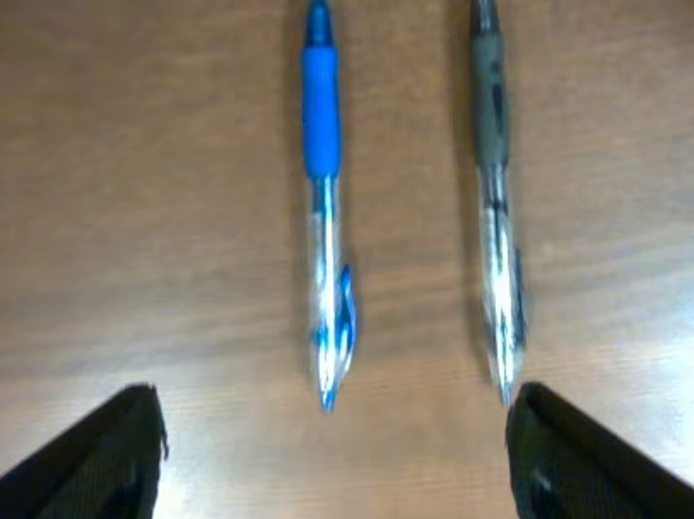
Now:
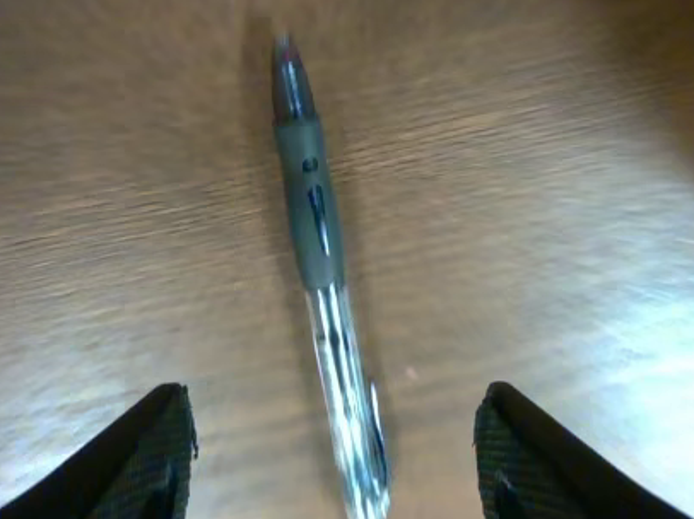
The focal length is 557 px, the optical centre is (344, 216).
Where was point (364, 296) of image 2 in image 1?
[518, 180]
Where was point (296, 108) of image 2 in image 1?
[486, 25]
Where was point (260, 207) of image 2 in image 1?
[447, 106]
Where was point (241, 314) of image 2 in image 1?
[423, 191]
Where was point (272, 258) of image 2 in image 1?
[451, 147]
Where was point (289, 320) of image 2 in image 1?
[458, 197]
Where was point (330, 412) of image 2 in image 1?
[482, 276]
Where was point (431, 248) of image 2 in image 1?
[572, 145]
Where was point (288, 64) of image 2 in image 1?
out of view
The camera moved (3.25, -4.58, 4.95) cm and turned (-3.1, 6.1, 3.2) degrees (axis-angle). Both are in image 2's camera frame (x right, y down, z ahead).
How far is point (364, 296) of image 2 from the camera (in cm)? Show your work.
Match in image 1: (518, 180)
Lens distortion: small
With the camera's turn undone = (518, 180) rotated by (3.1, -6.1, -3.2) degrees = (452, 143)
Shift in y = 143 − 296 = -153 px
Pixels from centre = 143 − 216 = -73 px
Depth = (focal length × move down − pixels from centre × move ahead) ÷ shift = (557 × (-4.58) − (-73) × 4.95) ÷ (-153) = (-2551.06 − (-361.35)) ÷ (-153) = -2189.71 ÷ (-153) = 14.3 cm
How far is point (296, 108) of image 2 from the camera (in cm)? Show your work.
Match in image 1: (486, 25)
Lens distortion: small
With the camera's turn undone = (486, 25) rotated by (3.1, -6.1, -3.2) degrees = (415, -11)
Shift in x = 415 − 296 = 119 px
Pixels from centre = 415 − 344 = 71 px
Depth = (focal length × move right − pixels from centre × move ahead) ÷ shift = (557 × 3.25 − 71 × 4.95) ÷ 119 = (1810.25 − 351.45) ÷ 119 = 1458.8 ÷ 119 = 12.3 cm
